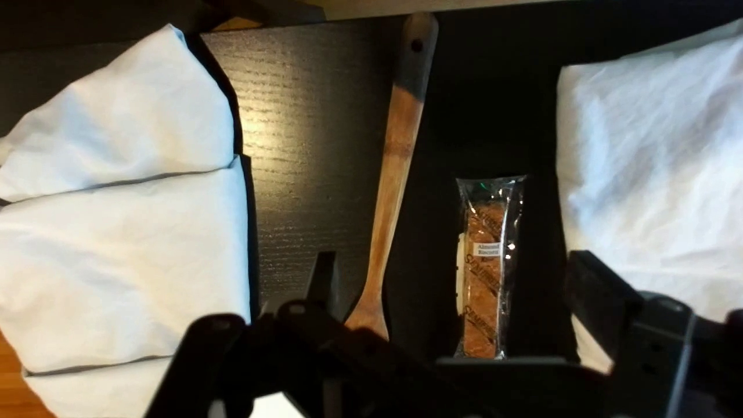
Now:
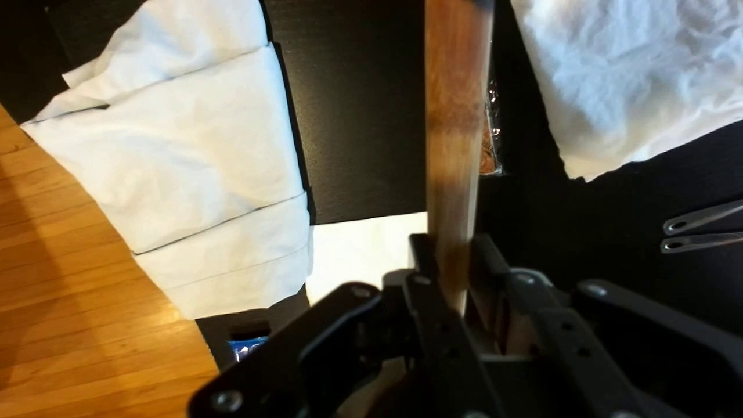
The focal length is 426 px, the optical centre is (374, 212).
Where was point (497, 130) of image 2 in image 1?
[506, 306]
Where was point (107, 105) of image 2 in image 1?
[6, 203]
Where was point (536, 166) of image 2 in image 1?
[545, 351]
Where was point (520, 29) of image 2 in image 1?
[561, 206]
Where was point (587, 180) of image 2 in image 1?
hidden
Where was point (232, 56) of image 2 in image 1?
[181, 171]
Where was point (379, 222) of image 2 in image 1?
hidden
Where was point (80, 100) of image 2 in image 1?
out of view
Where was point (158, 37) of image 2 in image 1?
[82, 133]
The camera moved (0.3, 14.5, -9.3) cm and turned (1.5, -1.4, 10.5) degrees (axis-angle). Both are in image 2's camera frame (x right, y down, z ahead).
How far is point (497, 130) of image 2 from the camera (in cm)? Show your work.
Same point in image 1: (506, 306)
Lens distortion: small
With the camera's turn undone = (506, 306) rotated by (-1.5, 1.4, -10.5) degrees = (534, 292)
Disparity in y = 292 - 130 = 162 px
Pixels from centre = 292 - 212 = 80 px
Depth = (focal length * move down - pixels from centre * move ahead) / disparity = (426 * 14.5 - 80 * (-9.3)) / 162 = (6177 - (-744)) / 162 = 6921 / 162 = 42.7 cm
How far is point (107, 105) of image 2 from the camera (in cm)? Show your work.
Same point in image 1: (6, 203)
Lens distortion: small
With the camera's turn undone = (6, 203) rotated by (-1.5, 1.4, -10.5) degrees = (29, 279)
Disparity in y = 279 - 105 = 174 px
Pixels from centre = 279 - 212 = 67 px
Depth = (focal length * move down - pixels from centre * move ahead) / disparity = (426 * 14.5 - 67 * (-9.3)) / 174 = (6177 - (-623.1)) / 174 = 6800.1 / 174 = 39.1 cm
